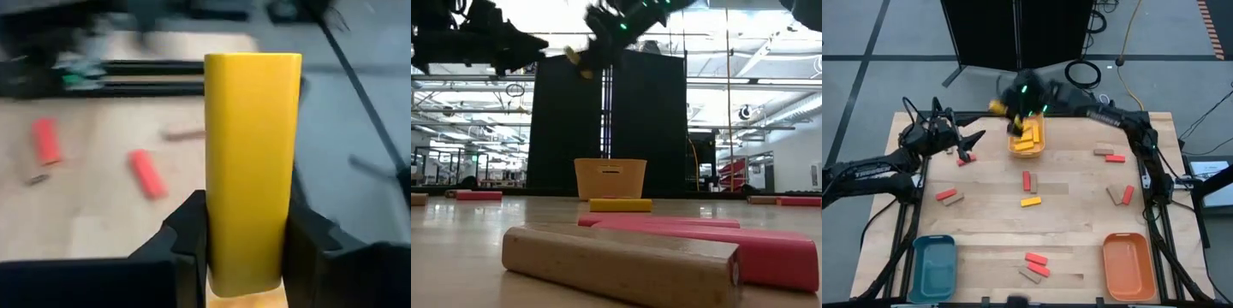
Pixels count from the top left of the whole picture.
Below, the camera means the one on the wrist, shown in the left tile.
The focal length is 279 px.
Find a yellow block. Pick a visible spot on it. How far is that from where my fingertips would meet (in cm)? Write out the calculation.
Where the fingertips would meet: at (237, 203), depth ~ 10.9 cm
Yellow block: at (252, 163), depth ~ 7.6 cm
Forward = object depth - fingertip depth = 7.6 - 10.9 = -3.3 cm
Right of the fingertips ~ 0.1 cm
Down from the fingertips ~ -1.7 cm
Straight-line distance = sqrt(forward**2 + right**2 + down**2) = sqrt((-3.3)**2 + 0.1**2 + (-1.7)**2) = 3.7 cm
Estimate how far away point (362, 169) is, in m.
1.513
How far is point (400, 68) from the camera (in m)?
2.037
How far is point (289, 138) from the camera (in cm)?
7.6
